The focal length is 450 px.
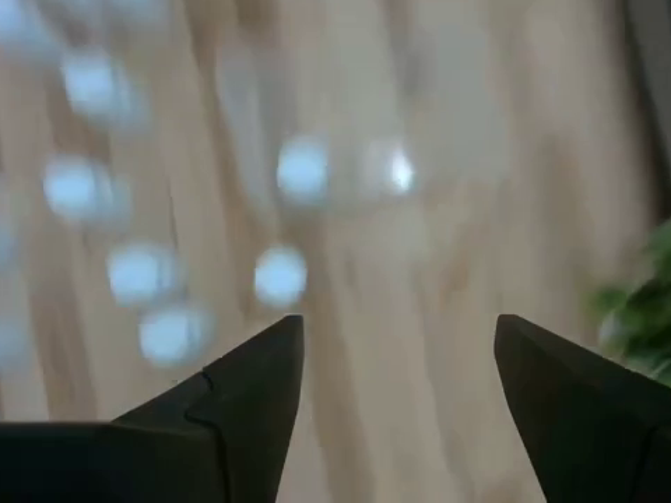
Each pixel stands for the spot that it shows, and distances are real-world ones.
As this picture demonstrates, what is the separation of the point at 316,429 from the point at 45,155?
0.344 meters

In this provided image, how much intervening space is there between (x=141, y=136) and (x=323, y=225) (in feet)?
0.602

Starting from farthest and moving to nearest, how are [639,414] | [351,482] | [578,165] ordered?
[578,165], [351,482], [639,414]

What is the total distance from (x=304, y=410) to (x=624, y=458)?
14.59 inches

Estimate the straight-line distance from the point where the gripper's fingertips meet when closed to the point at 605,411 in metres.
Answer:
0.051

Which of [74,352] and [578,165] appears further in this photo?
[578,165]

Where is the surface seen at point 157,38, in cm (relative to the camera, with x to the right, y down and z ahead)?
(-16.4, -19.7, 42.9)

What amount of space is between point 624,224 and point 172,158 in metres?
0.433

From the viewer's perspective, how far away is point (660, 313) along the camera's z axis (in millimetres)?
314

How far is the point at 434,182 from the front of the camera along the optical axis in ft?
1.398

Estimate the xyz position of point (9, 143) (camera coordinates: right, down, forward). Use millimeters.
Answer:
(-290, -96, 417)

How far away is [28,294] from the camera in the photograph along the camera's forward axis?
0.407 m

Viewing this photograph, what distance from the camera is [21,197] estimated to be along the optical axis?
414mm

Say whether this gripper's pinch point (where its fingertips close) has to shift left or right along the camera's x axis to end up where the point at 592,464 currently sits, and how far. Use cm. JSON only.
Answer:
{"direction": "right", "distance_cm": 2.4}

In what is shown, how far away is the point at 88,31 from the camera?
1.402 ft

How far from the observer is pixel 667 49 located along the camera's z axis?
1.349 feet

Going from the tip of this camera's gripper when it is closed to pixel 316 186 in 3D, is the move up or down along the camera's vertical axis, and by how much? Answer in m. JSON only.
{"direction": "up", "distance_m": 0.069}

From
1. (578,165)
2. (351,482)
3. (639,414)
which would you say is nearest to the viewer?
(639,414)

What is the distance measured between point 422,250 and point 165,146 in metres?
0.254

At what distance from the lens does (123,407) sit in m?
0.403

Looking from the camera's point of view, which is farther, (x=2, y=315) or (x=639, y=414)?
(x=2, y=315)

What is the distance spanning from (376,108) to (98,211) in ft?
0.835

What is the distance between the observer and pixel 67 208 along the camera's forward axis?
0.344m

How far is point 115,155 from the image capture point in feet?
1.375

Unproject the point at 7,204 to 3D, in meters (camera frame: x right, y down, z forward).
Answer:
(-0.289, -0.041, 0.413)

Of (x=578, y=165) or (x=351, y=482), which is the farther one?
(x=578, y=165)

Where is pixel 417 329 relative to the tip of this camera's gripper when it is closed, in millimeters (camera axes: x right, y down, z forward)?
(60, 52, 307)
